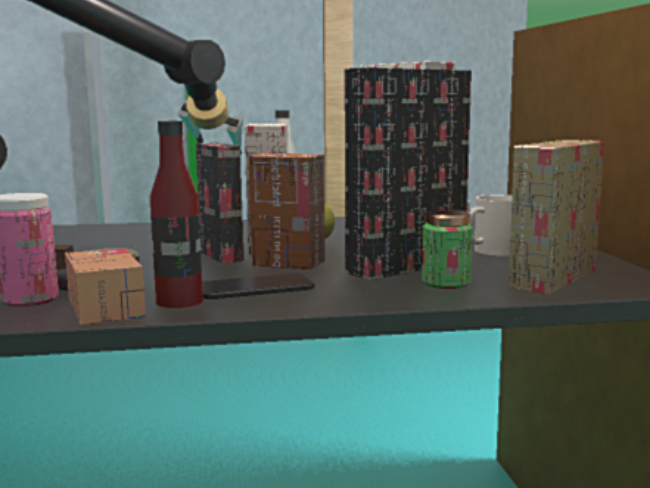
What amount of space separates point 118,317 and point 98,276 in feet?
0.185

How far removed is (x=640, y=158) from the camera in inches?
46.06

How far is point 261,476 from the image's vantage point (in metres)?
1.800

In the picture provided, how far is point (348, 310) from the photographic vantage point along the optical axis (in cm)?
94.9

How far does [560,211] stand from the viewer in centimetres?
100.8

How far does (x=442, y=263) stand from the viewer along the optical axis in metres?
1.035

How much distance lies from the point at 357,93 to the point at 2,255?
1.676 ft

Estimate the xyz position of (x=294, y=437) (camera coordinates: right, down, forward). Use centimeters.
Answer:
(-8.1, 51.0, 200.7)

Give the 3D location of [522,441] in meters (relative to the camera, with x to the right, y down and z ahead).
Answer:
(0.443, 0.443, 1.684)

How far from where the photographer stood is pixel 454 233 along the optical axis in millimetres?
1026

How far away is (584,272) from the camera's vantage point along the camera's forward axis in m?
1.104

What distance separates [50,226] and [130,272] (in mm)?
154

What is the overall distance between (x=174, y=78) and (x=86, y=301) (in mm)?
581

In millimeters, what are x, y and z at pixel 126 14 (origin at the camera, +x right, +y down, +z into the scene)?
(-323, -374, 1268)

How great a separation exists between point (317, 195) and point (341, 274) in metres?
0.134

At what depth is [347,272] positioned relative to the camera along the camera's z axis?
3.746 ft

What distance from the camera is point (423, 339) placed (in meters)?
2.786
